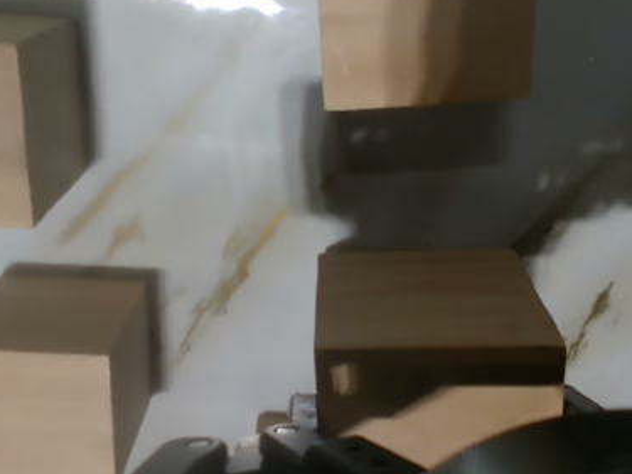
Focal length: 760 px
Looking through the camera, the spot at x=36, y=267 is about 31 cm away.
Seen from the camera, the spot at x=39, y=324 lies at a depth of 28 cm.
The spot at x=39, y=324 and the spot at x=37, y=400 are 3 cm apart.
